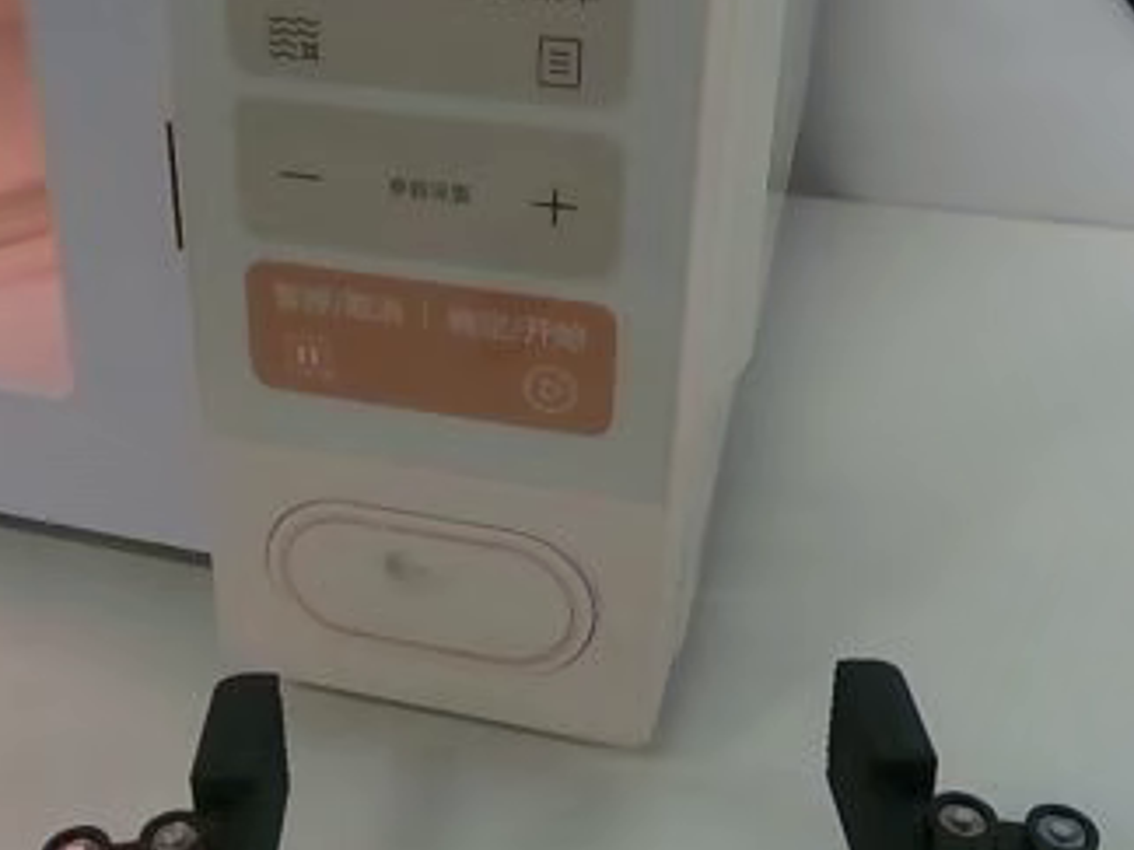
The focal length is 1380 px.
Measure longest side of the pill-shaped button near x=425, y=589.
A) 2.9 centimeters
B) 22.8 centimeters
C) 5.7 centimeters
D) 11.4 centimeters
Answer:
C
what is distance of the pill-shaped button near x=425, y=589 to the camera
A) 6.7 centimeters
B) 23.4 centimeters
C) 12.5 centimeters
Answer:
B
